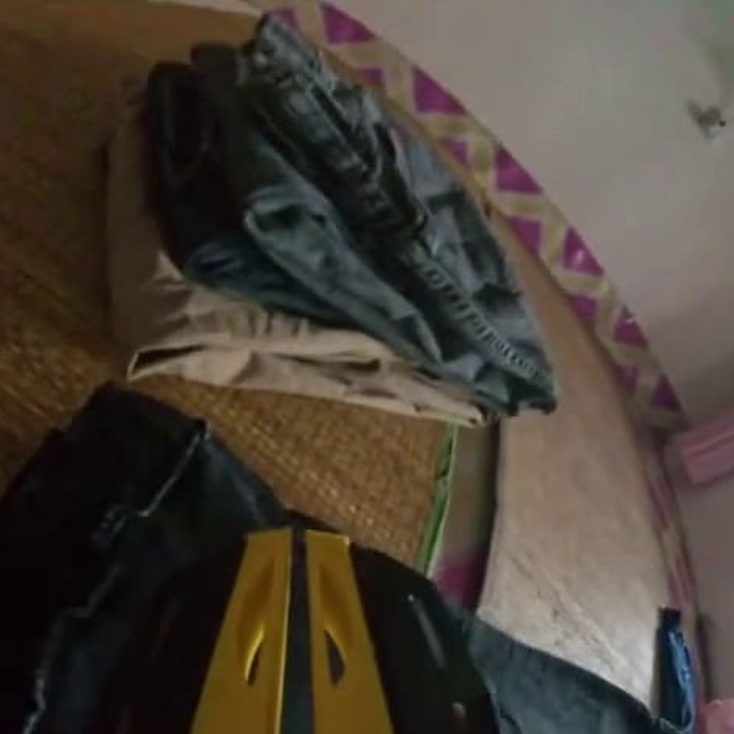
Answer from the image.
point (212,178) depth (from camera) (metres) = 0.293
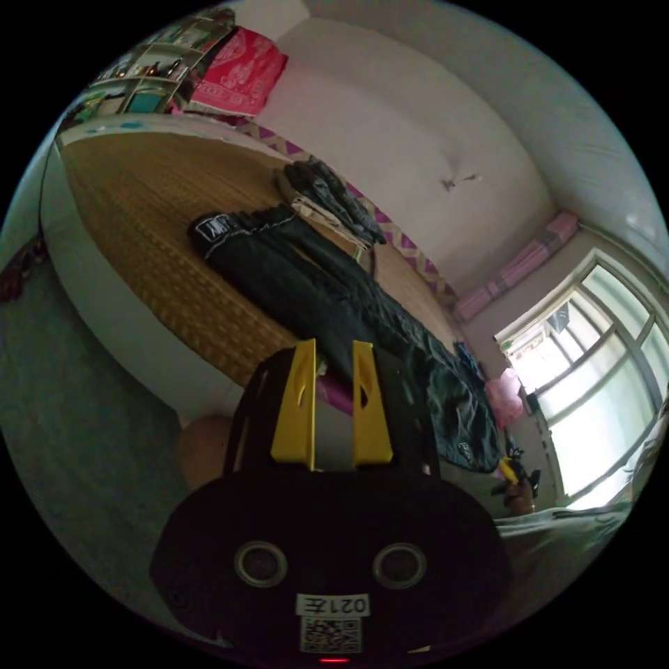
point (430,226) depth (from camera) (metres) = 2.058
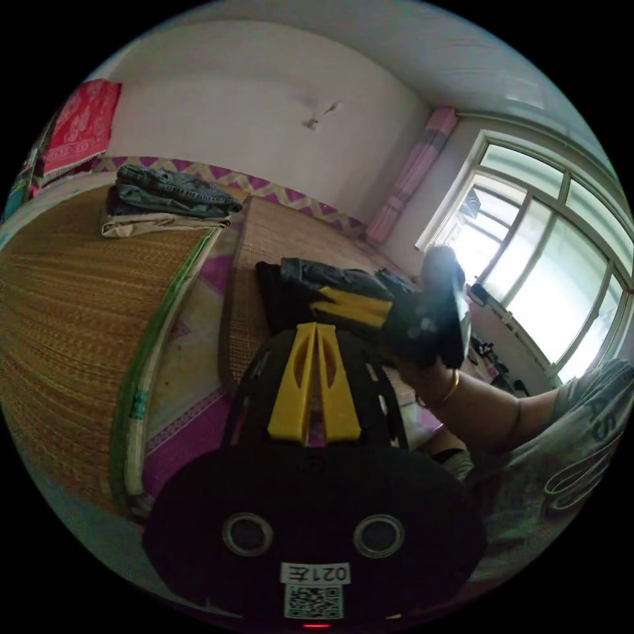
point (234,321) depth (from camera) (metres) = 0.335
